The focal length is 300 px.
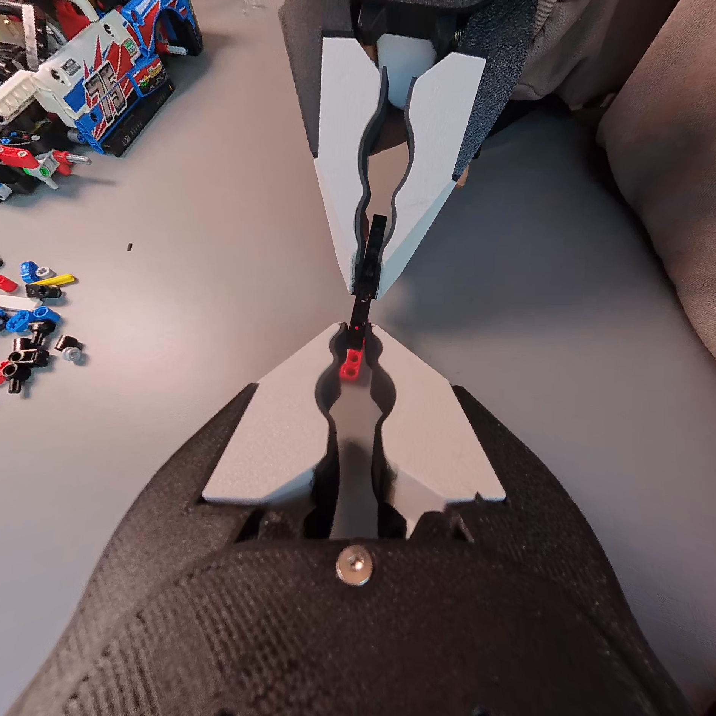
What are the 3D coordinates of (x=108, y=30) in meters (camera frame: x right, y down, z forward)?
(-0.185, -0.243, 0.224)

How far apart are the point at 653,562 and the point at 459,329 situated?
13.9 centimetres

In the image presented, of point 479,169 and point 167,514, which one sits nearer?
point 167,514

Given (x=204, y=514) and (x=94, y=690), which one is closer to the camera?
(x=94, y=690)

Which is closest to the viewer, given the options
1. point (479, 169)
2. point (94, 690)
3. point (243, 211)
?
point (94, 690)

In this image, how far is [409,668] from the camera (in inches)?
1.59

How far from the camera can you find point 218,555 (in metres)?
0.05

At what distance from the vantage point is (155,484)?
6.6cm

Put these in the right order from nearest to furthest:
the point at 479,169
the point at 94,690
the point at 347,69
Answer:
1. the point at 94,690
2. the point at 347,69
3. the point at 479,169

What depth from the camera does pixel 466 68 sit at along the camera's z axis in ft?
0.38

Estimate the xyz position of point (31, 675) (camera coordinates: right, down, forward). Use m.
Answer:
(-0.126, 0.122, 0.117)

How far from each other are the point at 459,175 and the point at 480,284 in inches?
3.23

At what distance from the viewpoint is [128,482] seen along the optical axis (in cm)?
14.5

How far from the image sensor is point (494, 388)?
0.17 meters

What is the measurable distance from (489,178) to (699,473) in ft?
0.74

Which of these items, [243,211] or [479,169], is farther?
[479,169]

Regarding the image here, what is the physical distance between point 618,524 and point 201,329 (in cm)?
23.8

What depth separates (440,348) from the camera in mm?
179

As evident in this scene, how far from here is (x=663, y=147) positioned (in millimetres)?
197

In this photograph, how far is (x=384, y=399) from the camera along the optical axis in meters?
0.11

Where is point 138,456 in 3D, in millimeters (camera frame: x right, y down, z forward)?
(-109, 49, 150)

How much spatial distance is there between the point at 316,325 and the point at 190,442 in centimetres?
11.5

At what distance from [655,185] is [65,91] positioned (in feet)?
1.31
